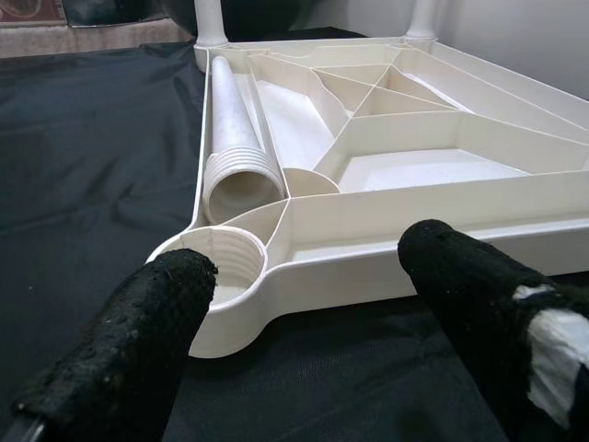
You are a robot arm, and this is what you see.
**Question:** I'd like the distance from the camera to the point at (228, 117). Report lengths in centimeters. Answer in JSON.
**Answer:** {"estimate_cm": 27.9}

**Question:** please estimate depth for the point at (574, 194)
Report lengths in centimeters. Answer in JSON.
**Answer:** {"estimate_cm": 22.5}

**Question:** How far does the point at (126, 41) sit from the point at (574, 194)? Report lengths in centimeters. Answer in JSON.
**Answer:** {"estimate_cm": 100.9}

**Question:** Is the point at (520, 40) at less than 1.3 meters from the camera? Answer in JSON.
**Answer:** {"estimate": true}

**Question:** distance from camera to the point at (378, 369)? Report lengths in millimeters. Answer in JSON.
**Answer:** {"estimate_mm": 159}

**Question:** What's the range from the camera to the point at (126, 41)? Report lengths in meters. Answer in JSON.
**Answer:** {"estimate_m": 0.920}

